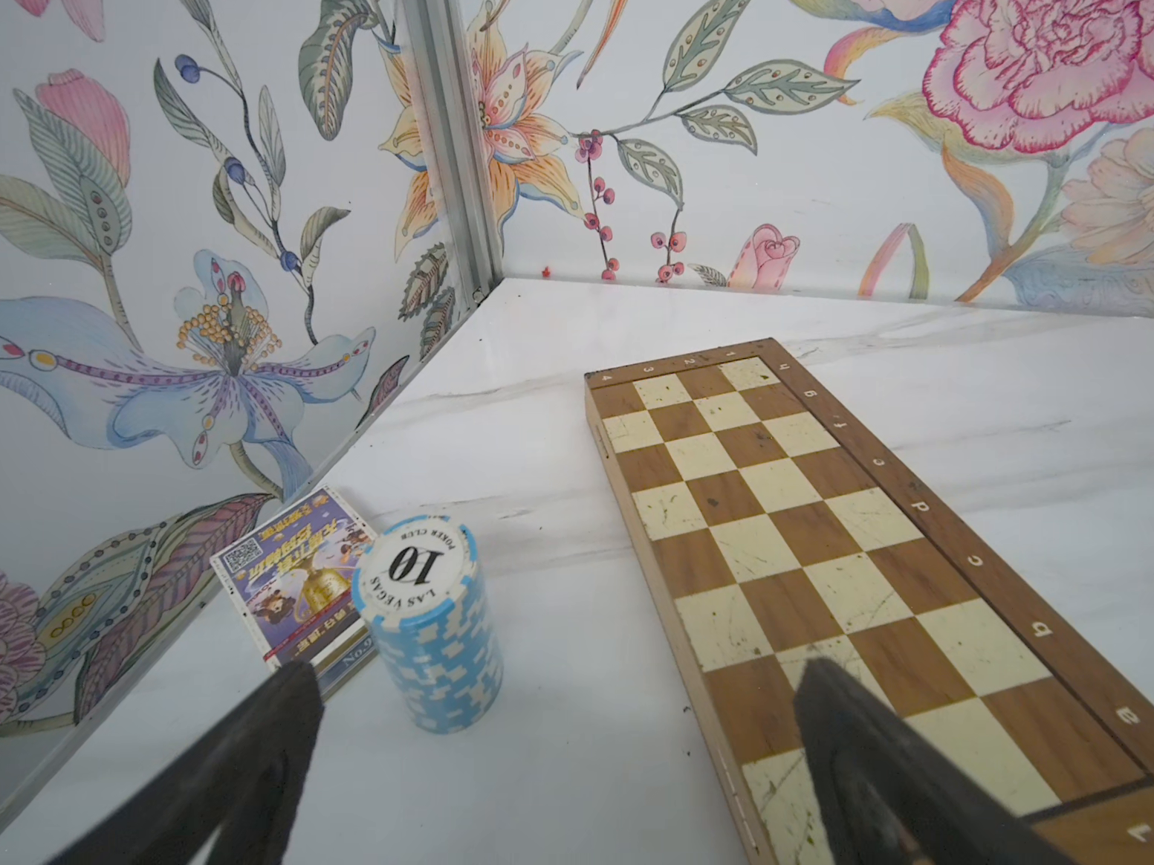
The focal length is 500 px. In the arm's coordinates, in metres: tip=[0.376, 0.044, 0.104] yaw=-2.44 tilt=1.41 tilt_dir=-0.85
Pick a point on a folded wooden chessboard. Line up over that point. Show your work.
Folded wooden chessboard: at (819, 551)
Where the gripper would land: (589, 853)
Gap right in the picture ≈ 0.092 m
Gap up in the picture ≈ 0.077 m
Picture right, in the arm's axes = (cos(yaw), sin(yaw)) = (cos(-2.44), sin(-2.44)) = (-0.764, -0.645)
Picture up, in the arm's axes = (-sin(yaw), cos(yaw)) = (0.645, -0.764)
Move = gap right · picture right + gap up · picture up = 0.092 · (-0.764, -0.645) + 0.077 · (0.645, -0.764) = (-0.021, -0.118) m
Goal = tip + move = (0.376, 0.044) + (-0.021, -0.118) = (0.355, -0.074) m
Length of the move = √((-0.021)² + (-0.118)²) = 0.120 m
Already lined up (within 0.02 m)? 0.120 ≥ 0.02, so no
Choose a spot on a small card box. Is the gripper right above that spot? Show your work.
Small card box: at (294, 582)
Where the gripper would land: (589, 853)
Gap right in the picture ≈ -0.122 m
Gap up in the picture ≈ 0.085 m
Picture right, in the arm's axes = (cos(yaw), sin(yaw)) = (cos(-2.44), sin(-2.44)) = (-0.764, -0.645)
Picture up, in the arm's axes = (-sin(yaw), cos(yaw)) = (0.645, -0.764)
Move = gap right · picture right + gap up · picture up = -0.122 · (-0.764, -0.645) + 0.085 · (0.645, -0.764) = (0.148, 0.014) m
Goal = tip + move = (0.376, 0.044) + (0.148, 0.014) = (0.524, 0.058) m
Length of the move = √(0.148² + 0.014²) = 0.149 m
Lined up (within 0.02 m)? 0.149 ≥ 0.02, so no
